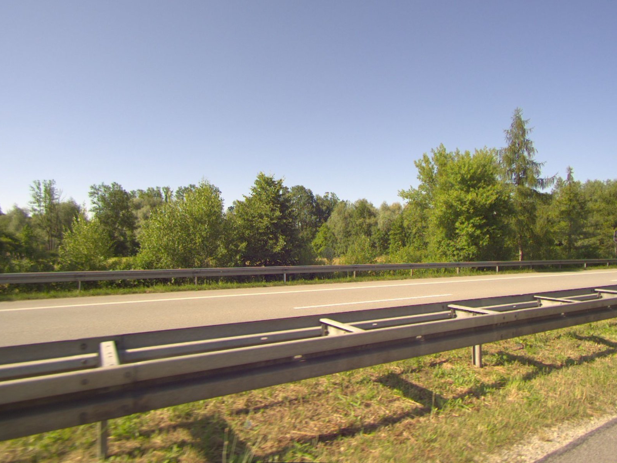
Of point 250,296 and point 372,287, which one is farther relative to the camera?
point 372,287

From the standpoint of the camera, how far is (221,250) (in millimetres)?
16900

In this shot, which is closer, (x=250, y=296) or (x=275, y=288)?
(x=250, y=296)

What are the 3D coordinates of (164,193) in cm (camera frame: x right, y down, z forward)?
(-642, -160, 1661)

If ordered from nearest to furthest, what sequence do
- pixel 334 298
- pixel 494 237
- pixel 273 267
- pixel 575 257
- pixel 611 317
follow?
pixel 611 317, pixel 334 298, pixel 273 267, pixel 494 237, pixel 575 257

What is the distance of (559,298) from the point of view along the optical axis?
5643 mm

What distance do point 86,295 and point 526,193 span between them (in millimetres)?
34629

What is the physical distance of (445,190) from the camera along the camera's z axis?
29.6m

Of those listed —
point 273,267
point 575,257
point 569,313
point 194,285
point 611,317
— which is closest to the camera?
point 569,313

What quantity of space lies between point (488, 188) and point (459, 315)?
2321 centimetres

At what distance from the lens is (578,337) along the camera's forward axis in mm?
5818

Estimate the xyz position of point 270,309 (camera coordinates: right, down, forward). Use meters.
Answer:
(-0.89, 1.71, 8.65)

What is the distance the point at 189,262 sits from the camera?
56.0 feet

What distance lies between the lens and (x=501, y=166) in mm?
32944

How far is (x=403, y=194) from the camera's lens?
6157 centimetres

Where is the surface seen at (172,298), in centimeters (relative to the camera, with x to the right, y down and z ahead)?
(-392, 186, 1076)

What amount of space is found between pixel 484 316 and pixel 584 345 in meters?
2.45

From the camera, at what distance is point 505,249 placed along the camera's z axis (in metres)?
31.9

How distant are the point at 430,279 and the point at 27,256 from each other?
55.1ft

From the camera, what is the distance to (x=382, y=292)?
12.3 metres

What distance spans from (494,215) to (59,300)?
26.0m

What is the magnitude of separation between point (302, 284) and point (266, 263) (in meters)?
4.72

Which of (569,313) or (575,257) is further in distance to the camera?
(575,257)
